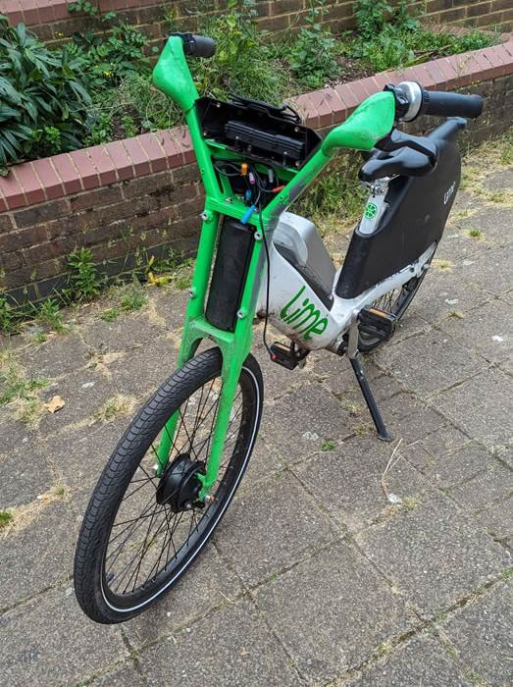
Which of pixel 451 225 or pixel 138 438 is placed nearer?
pixel 138 438

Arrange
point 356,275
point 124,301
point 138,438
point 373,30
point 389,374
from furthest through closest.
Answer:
point 373,30
point 124,301
point 389,374
point 356,275
point 138,438

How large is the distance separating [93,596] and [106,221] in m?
2.45

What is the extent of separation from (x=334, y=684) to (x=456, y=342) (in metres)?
1.95

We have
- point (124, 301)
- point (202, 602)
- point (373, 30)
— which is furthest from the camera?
point (373, 30)

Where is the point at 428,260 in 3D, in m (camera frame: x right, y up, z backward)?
(0.89, 0.43, -3.34)

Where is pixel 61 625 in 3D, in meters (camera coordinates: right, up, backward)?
(-0.67, -0.96, -2.19)

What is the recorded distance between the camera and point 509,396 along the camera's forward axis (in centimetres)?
300

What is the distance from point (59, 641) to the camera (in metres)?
2.14

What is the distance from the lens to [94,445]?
2922 millimetres

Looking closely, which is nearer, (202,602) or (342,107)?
(202,602)

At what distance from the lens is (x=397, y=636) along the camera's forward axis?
2.08m

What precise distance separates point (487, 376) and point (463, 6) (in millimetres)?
4498

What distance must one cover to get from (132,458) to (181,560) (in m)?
0.64

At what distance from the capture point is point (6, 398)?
3.21 m

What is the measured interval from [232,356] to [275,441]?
0.95m

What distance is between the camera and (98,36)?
14.9ft

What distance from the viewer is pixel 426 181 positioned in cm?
282

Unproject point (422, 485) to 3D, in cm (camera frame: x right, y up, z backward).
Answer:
(68, -58, -262)

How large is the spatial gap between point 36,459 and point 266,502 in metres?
1.07

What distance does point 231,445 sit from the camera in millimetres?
2789

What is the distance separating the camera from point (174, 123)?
4121 millimetres

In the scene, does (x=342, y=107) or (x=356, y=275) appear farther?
(x=342, y=107)
